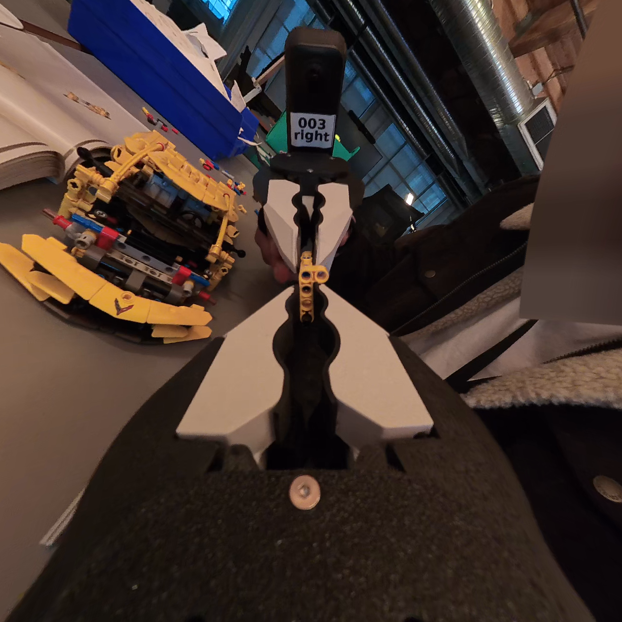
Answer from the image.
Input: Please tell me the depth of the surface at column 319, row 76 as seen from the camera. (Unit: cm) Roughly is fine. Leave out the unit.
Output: 20
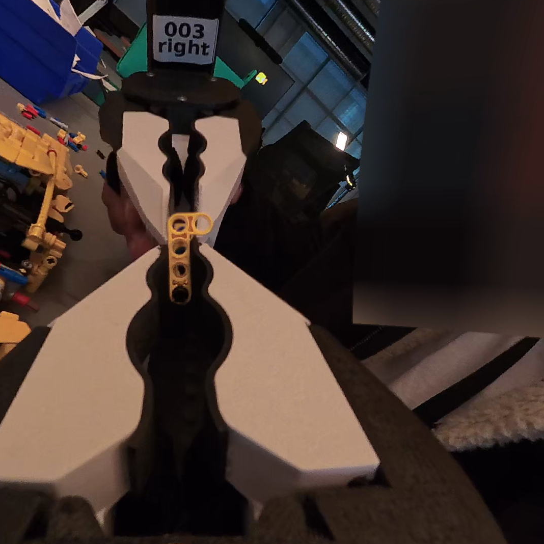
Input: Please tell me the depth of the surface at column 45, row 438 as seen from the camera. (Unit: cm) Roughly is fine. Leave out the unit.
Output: 6
